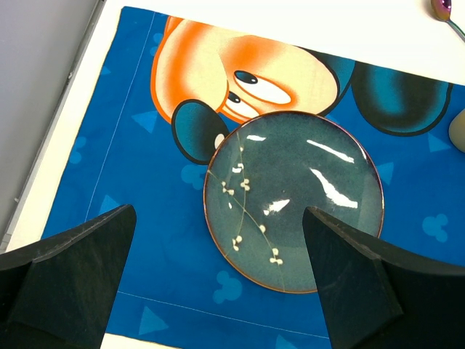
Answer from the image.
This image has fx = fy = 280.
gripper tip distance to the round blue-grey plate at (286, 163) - 224 millimeters
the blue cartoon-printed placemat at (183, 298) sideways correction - 47 millimeters left
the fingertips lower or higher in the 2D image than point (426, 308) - higher
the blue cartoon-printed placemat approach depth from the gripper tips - 18 millimeters
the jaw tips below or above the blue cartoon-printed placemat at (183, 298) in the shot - above
